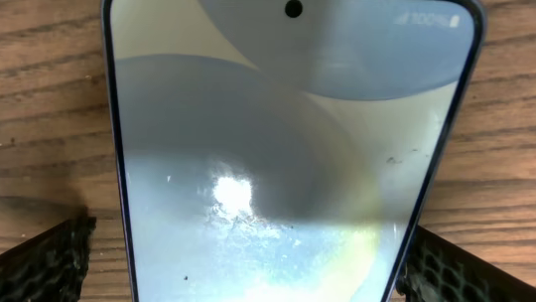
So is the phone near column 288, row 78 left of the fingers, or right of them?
To reach the phone, the hand has to go right.
